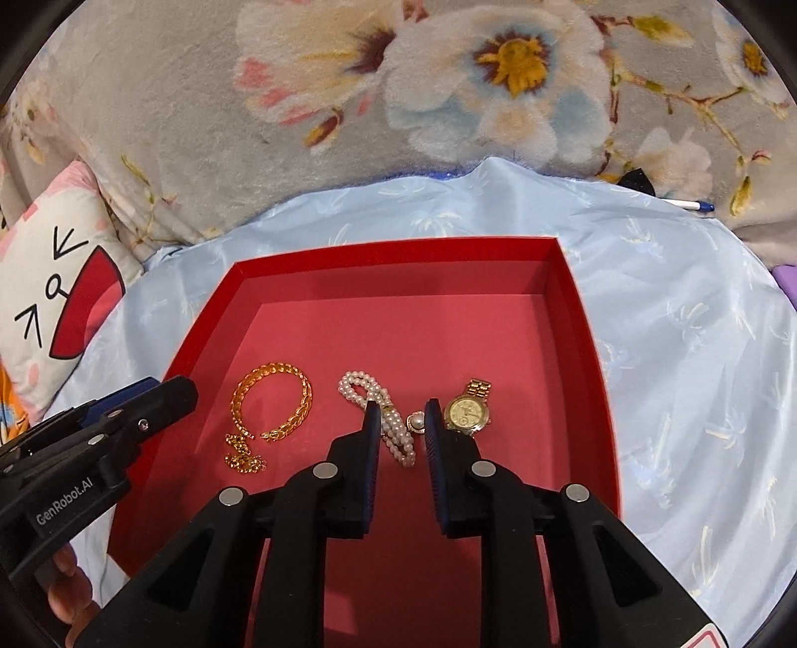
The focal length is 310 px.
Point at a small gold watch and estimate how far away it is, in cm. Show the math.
Position in the image: (466, 414)
Edge pixels: (458, 395), (487, 423)
Apparent size = sqrt((487 - 458)^2 + (423 - 395)^2) = 40 px
Real size: about 2.0 cm
Distance = focal length * real size / apparent size = 310 * 2.0 / 40 = 15.5 cm
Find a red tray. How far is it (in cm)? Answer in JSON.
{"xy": [424, 316], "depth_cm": 21.0}
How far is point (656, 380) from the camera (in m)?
0.140
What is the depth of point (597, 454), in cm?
10.1
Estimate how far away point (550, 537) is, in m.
0.062
